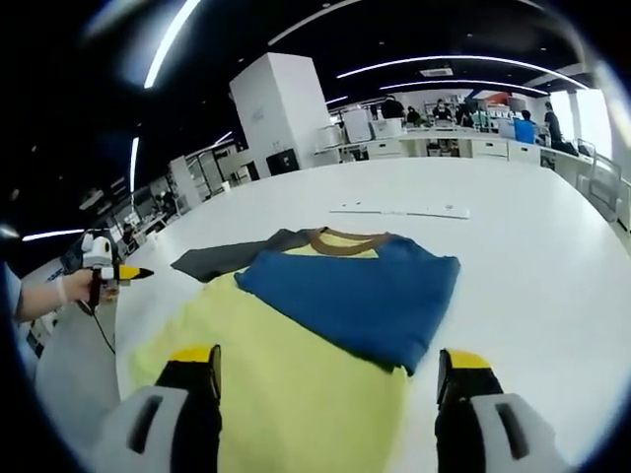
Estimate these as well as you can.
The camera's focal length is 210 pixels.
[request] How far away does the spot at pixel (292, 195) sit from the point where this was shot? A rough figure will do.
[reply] 0.69 m.
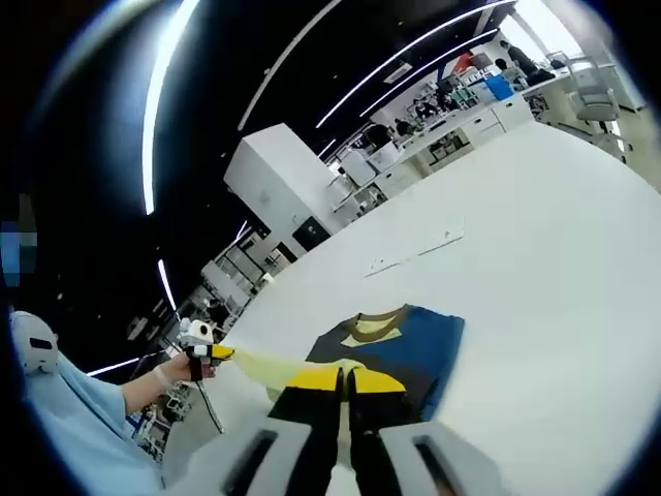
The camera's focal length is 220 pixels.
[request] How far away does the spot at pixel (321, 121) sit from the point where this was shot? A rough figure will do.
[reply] 4.20 m.
